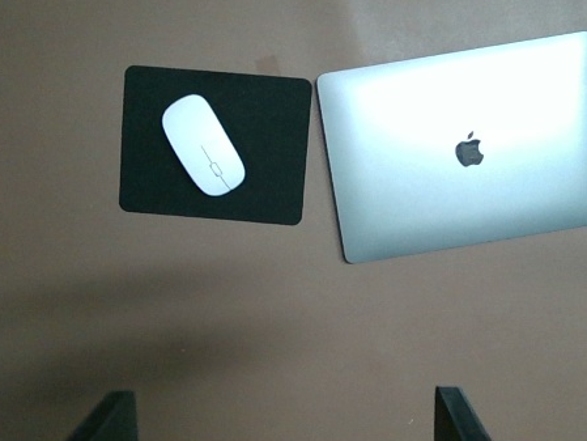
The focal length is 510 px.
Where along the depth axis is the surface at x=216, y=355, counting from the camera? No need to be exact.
598 millimetres
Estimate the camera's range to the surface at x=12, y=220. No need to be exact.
591 millimetres
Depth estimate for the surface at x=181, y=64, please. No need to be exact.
556 millimetres
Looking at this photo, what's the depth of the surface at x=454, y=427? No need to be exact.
125 millimetres
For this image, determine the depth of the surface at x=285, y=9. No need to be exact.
542 millimetres
